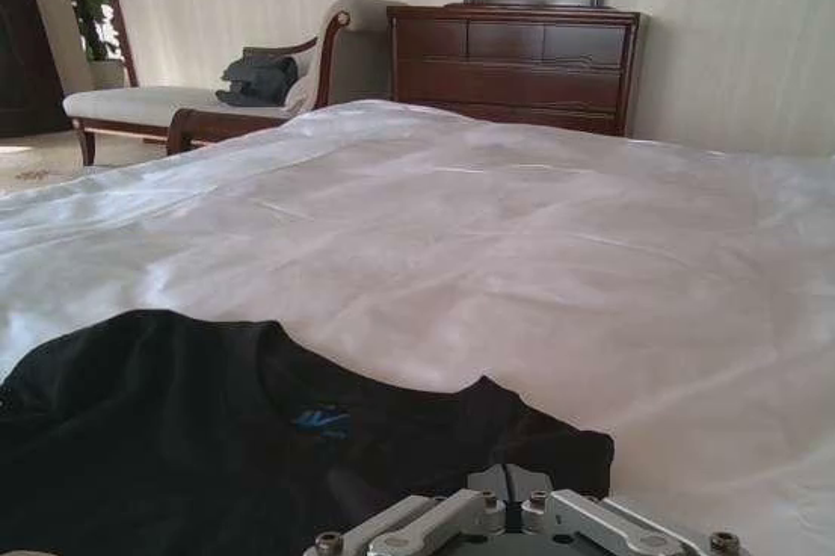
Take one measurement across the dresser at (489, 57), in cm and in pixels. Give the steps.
Physical size ≈ 114.3 cm
Edges: (393, 46), (634, 75)
Apparent size = √((634 − 393)² + (75 − 46)²) = 243 px
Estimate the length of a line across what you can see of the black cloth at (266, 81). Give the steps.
Physical size ≈ 36.0 cm
Edges: (227, 81), (295, 81)
Apparent size = 295 − 227 = 68 px
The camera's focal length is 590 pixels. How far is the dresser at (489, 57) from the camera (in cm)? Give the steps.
Depth = focal length × physical size / apparent size = 590 × 114.3 / 243 = 277.5 cm
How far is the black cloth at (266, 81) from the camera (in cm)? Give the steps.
Depth = focal length × physical size / apparent size = 590 × 36.0 / 68 = 312.4 cm
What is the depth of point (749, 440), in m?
0.357
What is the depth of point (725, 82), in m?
2.858
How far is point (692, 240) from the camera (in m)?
0.637
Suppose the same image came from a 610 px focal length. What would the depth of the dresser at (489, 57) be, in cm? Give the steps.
Depth = focal length × physical size / apparent size = 610 × 114.3 / 243 = 286.9 cm
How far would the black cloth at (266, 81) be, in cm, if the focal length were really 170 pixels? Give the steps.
Depth = focal length × physical size / apparent size = 170 × 36.0 / 68 = 90.0 cm
